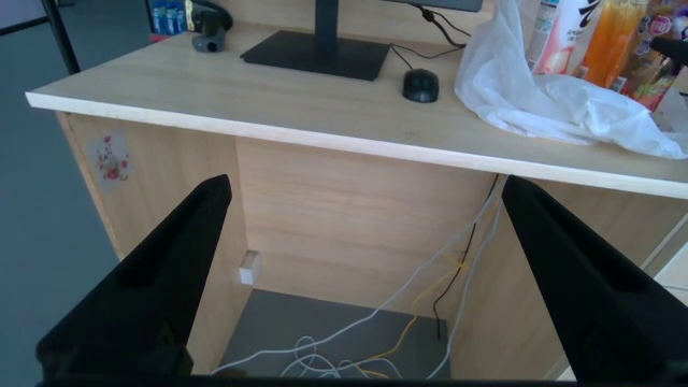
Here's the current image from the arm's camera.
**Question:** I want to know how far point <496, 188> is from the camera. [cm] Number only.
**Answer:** 94.9

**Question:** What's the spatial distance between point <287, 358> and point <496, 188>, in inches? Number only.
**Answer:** 33.6

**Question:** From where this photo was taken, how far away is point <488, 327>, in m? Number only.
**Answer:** 0.951

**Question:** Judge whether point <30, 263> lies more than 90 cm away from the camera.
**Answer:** yes

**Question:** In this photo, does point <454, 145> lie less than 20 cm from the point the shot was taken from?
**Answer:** no

